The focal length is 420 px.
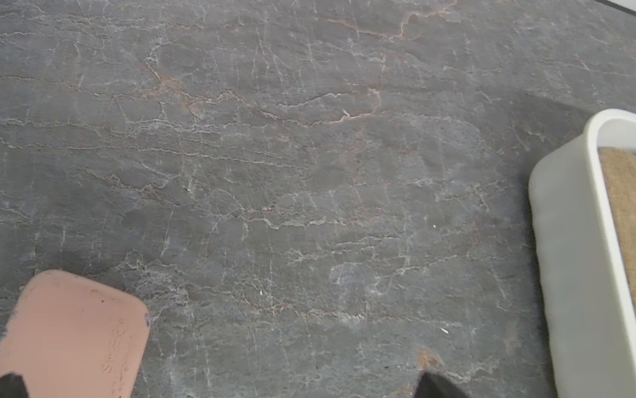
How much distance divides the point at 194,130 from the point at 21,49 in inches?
5.27

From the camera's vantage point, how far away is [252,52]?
335 millimetres

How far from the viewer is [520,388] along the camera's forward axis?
343mm

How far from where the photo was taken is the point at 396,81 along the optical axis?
393 millimetres

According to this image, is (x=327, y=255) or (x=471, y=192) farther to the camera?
(x=471, y=192)

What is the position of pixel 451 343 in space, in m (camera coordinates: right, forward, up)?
(0.086, 0.330, -0.091)

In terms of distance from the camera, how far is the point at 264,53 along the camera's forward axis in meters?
0.340

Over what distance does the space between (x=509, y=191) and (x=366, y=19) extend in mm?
190

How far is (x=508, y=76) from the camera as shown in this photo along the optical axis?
463 millimetres

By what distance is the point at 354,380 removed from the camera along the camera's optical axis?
288 millimetres

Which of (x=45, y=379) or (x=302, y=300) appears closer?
(x=45, y=379)

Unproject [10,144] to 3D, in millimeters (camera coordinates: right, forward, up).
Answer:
(-194, 229, 31)

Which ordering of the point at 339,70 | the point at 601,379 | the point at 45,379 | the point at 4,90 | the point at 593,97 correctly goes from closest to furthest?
1. the point at 45,379
2. the point at 4,90
3. the point at 601,379
4. the point at 339,70
5. the point at 593,97

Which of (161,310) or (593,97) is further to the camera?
(593,97)

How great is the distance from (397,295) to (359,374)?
0.194ft

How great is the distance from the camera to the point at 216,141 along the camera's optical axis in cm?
29.5

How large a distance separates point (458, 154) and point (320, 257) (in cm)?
16.6

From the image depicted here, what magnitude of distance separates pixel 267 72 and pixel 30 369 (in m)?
0.249

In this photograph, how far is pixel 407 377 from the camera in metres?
0.306

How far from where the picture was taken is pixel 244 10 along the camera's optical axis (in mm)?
345

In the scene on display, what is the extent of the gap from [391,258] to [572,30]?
38.6 centimetres

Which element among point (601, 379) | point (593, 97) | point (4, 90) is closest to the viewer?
point (4, 90)

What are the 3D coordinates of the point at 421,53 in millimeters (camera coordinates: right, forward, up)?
(94, 421, 131)
